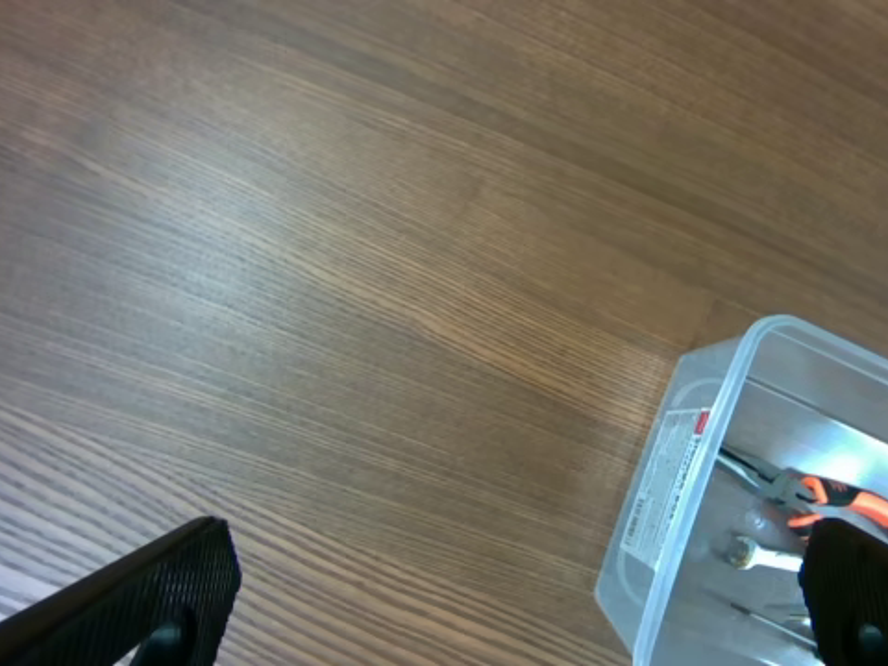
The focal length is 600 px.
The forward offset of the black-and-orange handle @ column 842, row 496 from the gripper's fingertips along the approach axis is 0.216 m.
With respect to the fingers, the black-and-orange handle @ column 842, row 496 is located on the right.
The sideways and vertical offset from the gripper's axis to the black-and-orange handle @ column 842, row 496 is 0.195 m right and 0.178 m down.
